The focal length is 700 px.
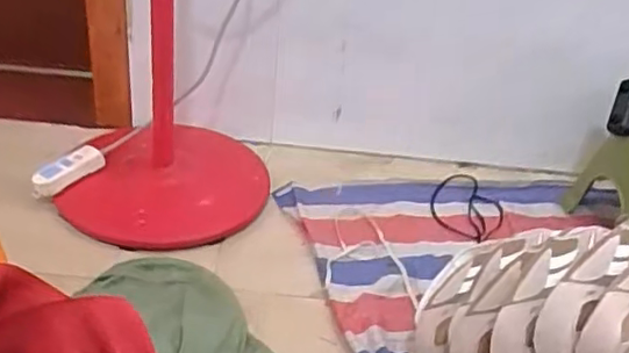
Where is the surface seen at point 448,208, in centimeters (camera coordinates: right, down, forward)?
(28.4, 6.9, 148.7)

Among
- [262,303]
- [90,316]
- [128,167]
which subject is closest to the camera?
[90,316]

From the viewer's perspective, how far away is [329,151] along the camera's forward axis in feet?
5.658

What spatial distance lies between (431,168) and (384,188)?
17.7cm

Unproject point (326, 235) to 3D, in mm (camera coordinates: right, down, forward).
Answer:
(23, 116, 1368)

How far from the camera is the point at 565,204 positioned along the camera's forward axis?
1.528m

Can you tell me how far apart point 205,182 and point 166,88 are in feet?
0.694

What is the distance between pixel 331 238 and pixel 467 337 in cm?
51.3

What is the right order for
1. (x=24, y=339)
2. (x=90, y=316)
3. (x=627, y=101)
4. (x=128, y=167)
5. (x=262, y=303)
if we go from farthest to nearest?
1. (x=128, y=167)
2. (x=627, y=101)
3. (x=262, y=303)
4. (x=90, y=316)
5. (x=24, y=339)

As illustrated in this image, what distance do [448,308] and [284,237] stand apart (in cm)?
48.7

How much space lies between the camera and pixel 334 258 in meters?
1.308

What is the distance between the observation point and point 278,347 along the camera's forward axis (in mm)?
1122

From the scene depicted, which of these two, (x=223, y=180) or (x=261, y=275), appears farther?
(x=223, y=180)

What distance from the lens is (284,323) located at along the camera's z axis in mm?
1155

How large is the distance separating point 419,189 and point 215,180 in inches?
17.15

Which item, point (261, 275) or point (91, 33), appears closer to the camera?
point (261, 275)

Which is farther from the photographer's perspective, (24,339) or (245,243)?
(245,243)

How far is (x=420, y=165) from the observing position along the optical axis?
5.337 feet

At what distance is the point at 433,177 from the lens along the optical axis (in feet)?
5.089

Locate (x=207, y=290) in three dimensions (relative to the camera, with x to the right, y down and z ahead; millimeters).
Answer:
(-176, 189, 1144)

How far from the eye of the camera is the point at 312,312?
1.168 m

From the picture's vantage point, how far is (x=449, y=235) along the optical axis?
145.9cm

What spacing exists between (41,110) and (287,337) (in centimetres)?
126.5
